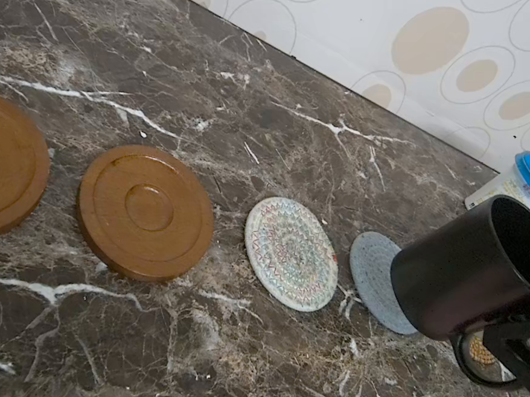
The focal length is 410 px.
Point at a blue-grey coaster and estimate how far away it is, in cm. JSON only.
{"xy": [372, 252], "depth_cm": 43.9}
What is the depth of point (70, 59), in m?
0.36
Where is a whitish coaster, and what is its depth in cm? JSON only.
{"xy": [287, 242], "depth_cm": 38.0}
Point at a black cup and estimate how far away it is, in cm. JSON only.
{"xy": [484, 270], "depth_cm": 28.0}
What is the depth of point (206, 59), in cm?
45.8
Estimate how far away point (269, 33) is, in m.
0.58
